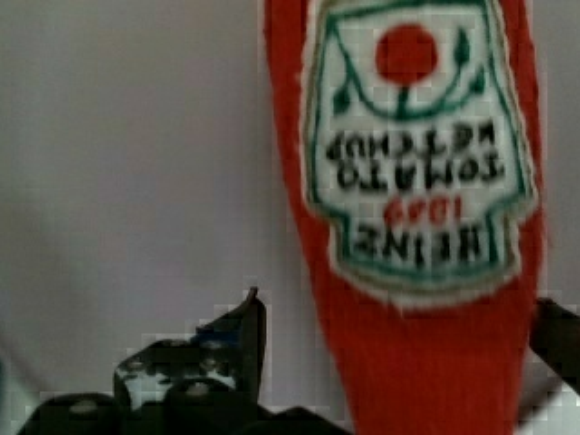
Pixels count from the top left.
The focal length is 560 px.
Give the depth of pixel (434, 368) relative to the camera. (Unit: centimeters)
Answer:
15.3 cm
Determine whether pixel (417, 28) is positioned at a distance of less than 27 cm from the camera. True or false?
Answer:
true
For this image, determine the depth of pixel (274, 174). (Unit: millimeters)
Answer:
187 mm
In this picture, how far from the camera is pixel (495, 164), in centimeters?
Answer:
14.7 cm
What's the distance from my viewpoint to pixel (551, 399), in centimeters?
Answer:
18.6 cm
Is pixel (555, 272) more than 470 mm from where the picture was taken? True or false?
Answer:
false
